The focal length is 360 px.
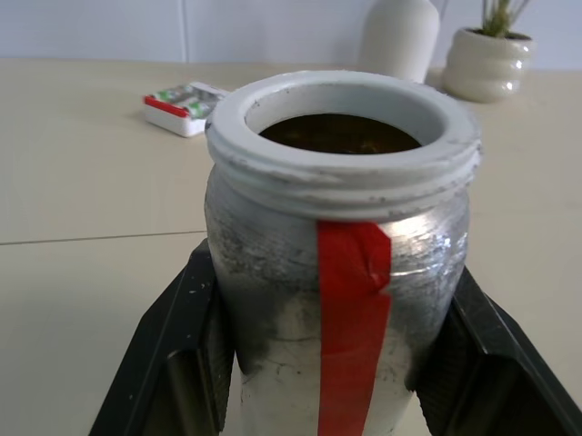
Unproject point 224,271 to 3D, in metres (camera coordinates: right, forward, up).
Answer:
(-0.011, 0.062, -0.009)

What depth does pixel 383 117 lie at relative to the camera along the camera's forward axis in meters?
0.07

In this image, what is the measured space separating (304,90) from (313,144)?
1.1 cm

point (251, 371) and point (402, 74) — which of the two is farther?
point (402, 74)

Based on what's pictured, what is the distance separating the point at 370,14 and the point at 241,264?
1.452 feet

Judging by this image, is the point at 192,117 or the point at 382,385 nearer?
the point at 382,385

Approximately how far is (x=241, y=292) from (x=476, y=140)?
4.5cm

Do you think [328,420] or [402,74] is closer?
[328,420]

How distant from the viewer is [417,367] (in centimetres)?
6.7

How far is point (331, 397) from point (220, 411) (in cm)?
2.2

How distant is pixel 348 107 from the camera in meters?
0.07

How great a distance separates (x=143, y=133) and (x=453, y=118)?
0.33m

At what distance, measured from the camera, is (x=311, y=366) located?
6.1cm

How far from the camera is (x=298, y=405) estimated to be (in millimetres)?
69

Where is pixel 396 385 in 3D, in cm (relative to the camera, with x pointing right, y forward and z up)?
(2.0, 6.7, -3.1)

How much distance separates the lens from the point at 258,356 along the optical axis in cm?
6.6

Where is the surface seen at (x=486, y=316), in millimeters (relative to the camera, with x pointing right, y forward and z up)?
(34, 61, -17)

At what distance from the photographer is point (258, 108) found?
6.5cm

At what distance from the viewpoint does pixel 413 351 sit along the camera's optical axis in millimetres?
63

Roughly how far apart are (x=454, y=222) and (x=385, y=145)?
0.071 ft

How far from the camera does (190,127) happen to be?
333 millimetres
